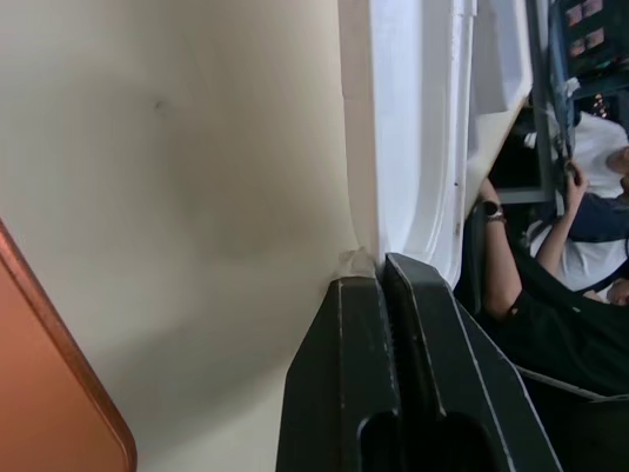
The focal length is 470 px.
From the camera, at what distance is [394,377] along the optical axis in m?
0.060

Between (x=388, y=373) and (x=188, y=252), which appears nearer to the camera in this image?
(x=388, y=373)

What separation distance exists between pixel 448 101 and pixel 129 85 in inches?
3.50

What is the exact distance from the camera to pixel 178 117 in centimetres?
12.9

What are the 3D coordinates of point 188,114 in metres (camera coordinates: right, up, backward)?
(-0.035, 0.034, -0.132)

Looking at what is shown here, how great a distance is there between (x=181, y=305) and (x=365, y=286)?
69mm

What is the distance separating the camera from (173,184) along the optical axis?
0.127 meters

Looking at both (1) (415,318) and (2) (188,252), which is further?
(2) (188,252)

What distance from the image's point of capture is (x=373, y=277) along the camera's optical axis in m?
0.084

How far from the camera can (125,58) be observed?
0.116 meters

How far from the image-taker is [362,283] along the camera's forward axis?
7.6 cm

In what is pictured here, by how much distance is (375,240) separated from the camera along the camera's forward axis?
9.1 cm

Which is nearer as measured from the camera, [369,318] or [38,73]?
[369,318]

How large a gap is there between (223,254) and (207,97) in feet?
0.153

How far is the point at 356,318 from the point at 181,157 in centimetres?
8.2

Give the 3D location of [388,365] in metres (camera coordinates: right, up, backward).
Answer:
(0.010, -0.017, -0.061)

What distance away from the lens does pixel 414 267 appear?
83 millimetres

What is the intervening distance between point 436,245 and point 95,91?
0.104 meters

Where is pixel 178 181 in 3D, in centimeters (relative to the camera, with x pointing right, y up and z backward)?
(-3.7, 1.5, -12.8)

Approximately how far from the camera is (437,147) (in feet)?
0.463
